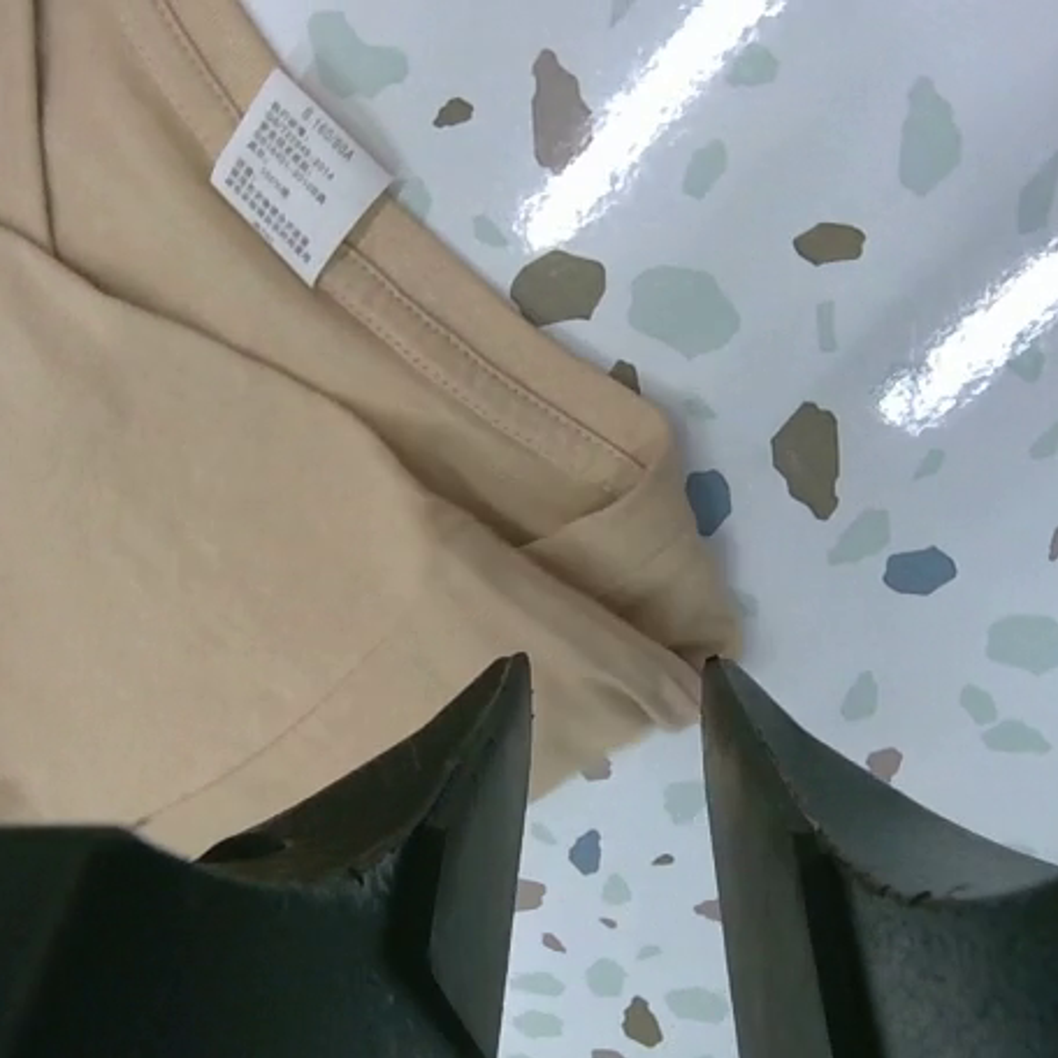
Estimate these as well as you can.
Q1. Looking at the picture, what's the actual width of the small white tag? Answer in centimetres.
A1. 3.2 cm

Q2. Need depth of the small white tag from the camera. Answer in centimetres.
A2. 19.7 cm

Q3. Say how far the small white tag near x=291, y=172 is from the beige t-shirt near x=209, y=516. Answer in centimetres.
A3. 8.8 cm

